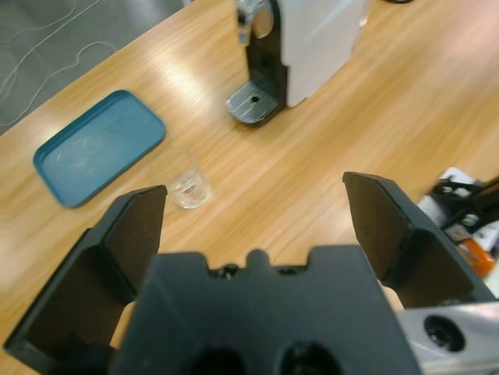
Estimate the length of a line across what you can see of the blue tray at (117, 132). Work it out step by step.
Actual size ≈ 23.7 cm
Edges: (47, 186), (146, 107)
Size in pixels = √((146 − 47)² + (186 − 107)²) = 127 px
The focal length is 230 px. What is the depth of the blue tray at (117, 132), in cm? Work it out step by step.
Depth = focal length × actual size / size in pixels = 230 × 23.7 / 127 = 42.9 cm
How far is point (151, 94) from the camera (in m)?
0.49
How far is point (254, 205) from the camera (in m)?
0.39
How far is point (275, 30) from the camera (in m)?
0.31
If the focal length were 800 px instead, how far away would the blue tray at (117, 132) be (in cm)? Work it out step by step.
Depth = focal length × actual size / size in pixels = 800 × 23.7 / 127 = 149.3 cm
